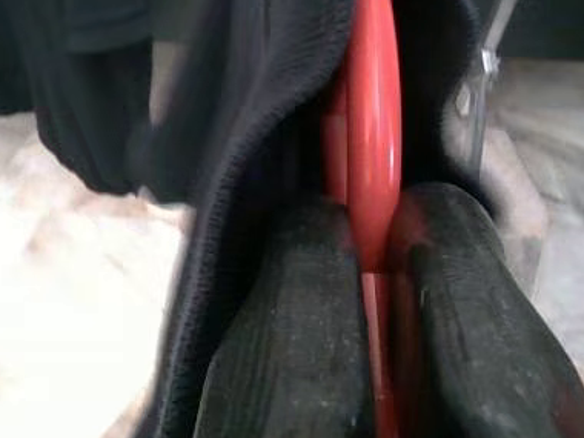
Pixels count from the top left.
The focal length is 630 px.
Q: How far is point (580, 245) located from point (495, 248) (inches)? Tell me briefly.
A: A string stretched from point (580, 245) to point (495, 248) would measure 44.1 inches.
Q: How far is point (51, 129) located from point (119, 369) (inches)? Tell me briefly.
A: A string stretched from point (51, 129) to point (119, 369) would measure 13.1 inches.
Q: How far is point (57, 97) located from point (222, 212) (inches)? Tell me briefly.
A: A string stretched from point (57, 97) to point (222, 212) would measure 27.5 inches.
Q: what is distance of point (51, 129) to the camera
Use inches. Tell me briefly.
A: In this image, the depth of point (51, 129) is roughly 32.4 inches.
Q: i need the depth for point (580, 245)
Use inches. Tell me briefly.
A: The depth of point (580, 245) is 42.6 inches.
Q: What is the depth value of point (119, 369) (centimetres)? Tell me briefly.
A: The estimated depth of point (119, 369) from the camera is 86.5 centimetres.
